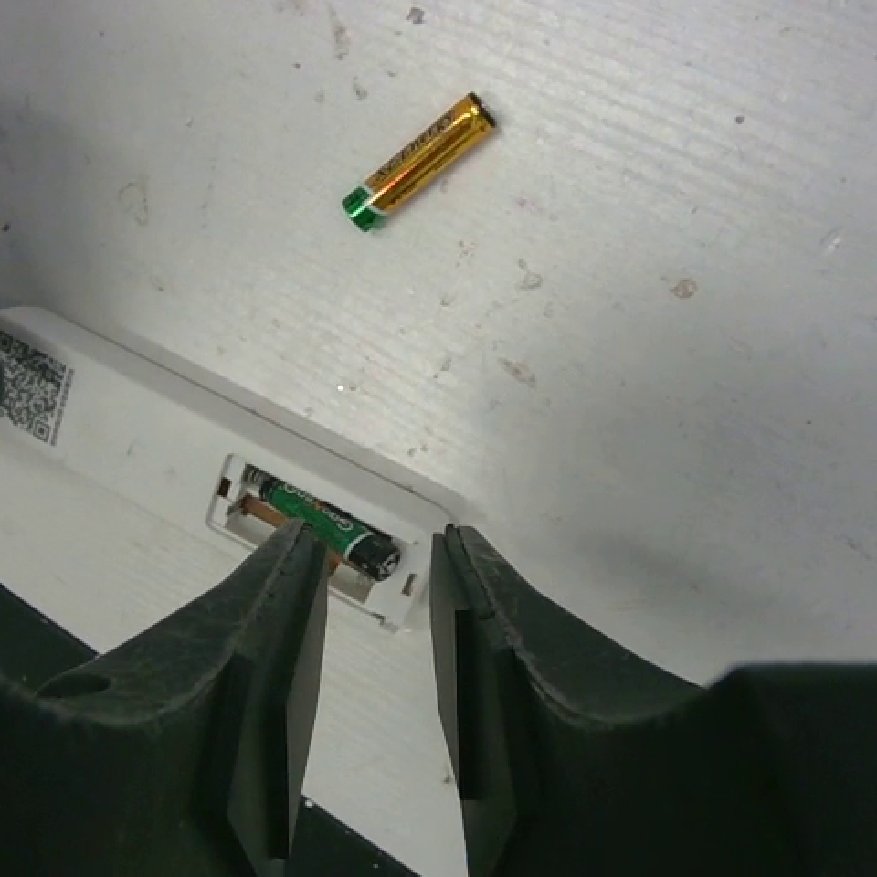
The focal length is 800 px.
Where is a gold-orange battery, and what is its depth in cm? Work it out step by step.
Position in the image: (464, 126)
Opposite edges: (352, 218), (485, 109)
Apparent size = √((485 - 352)² + (218 - 109)²) = 172 px
Actual size ≈ 4.1 cm
Distance = focal length × actual size / apparent size = 800 × 4.1 / 172 = 19.1 cm
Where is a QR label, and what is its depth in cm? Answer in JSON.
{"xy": [41, 375], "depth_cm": 23.0}
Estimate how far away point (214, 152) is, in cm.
22.1
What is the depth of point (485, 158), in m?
0.198
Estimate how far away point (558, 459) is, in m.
0.209
